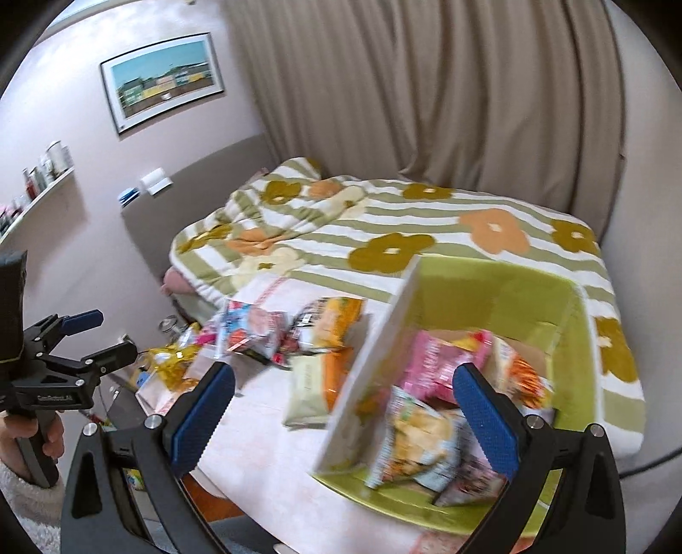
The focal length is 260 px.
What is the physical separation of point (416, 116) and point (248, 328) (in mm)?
1195

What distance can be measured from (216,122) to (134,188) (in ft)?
2.148

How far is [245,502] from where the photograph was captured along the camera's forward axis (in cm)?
23.9

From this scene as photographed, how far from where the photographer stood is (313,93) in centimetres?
119.3

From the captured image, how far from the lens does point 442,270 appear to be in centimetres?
32.8

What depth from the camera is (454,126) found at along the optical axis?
970 mm

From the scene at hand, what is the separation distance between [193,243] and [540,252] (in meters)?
1.363

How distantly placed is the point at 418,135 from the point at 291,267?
35.38 inches

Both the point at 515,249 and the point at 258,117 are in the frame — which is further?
the point at 258,117

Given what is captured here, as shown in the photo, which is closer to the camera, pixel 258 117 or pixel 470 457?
pixel 470 457

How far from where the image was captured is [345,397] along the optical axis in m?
0.213

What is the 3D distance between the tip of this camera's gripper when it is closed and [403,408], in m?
0.161

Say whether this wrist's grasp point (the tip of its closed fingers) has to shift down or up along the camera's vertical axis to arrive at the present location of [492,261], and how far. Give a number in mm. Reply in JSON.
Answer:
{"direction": "up", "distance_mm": 74}

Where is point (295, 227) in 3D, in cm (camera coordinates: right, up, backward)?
(-18.9, 25.9, -104.8)

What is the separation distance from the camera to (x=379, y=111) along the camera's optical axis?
1116 mm

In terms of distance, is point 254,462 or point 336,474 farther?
point 254,462

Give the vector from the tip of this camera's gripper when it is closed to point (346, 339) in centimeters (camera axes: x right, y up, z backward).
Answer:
(0.6, -3.2, -23.2)

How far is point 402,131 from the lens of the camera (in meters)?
1.154

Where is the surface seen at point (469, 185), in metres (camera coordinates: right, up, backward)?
(0.667, 0.547, -1.167)

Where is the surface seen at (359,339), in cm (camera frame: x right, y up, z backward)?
(2.8, -7.6, -39.9)

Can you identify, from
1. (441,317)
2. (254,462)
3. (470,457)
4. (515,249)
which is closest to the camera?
(470,457)

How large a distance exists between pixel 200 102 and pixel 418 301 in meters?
1.669

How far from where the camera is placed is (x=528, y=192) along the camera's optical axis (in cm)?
96.2

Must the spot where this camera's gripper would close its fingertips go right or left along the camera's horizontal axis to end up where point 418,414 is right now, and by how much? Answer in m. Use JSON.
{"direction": "right", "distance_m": 0.078}

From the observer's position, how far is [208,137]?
47.89 inches

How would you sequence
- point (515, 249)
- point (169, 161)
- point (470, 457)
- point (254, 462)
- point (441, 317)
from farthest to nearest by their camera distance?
point (169, 161) → point (515, 249) → point (441, 317) → point (254, 462) → point (470, 457)

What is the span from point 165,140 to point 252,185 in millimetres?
604
